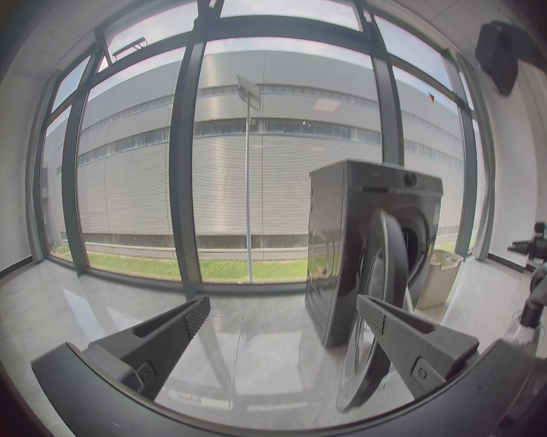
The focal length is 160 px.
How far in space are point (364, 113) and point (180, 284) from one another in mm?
1982

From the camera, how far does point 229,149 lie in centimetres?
99.6

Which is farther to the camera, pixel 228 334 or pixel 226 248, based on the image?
pixel 226 248

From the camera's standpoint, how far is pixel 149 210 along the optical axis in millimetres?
1018

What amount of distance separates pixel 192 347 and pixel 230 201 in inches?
35.31

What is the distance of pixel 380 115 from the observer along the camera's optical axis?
984mm

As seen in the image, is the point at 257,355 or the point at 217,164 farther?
the point at 217,164

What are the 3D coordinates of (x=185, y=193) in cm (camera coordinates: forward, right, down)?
(95.0, -57.1, -16.0)

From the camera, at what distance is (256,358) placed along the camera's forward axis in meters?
0.589

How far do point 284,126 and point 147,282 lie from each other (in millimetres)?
1628

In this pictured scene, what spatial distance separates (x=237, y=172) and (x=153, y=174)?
0.640 m

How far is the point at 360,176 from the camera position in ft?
1.526

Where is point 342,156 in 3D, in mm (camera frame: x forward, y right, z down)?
(1031, 494, -452)

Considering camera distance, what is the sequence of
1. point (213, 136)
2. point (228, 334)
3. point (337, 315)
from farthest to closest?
point (213, 136) → point (228, 334) → point (337, 315)

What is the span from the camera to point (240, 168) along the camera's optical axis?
3.347 feet

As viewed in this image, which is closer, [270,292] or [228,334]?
[228,334]

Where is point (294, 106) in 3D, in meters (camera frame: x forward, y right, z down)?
(0.959, 0.141, -0.786)

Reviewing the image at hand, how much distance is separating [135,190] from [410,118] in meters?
2.357

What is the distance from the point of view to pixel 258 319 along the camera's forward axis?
2.809 ft

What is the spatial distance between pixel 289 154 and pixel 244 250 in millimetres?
738

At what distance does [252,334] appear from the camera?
74.0 cm

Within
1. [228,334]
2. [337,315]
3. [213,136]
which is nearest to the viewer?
[337,315]

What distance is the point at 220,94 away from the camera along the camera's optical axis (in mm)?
919
